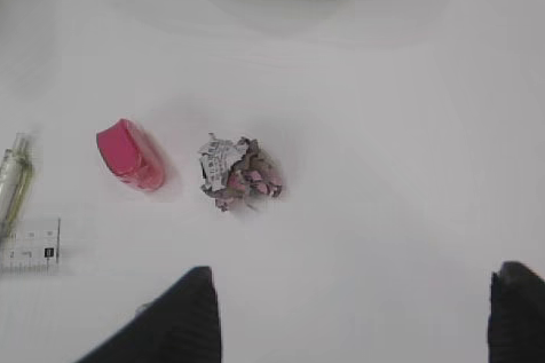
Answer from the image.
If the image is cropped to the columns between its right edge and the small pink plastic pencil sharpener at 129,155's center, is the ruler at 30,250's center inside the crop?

no

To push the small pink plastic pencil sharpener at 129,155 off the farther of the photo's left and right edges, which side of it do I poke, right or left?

left

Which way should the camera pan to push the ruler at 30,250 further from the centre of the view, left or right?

right

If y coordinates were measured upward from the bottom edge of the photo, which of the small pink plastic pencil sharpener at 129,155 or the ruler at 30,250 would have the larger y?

the small pink plastic pencil sharpener

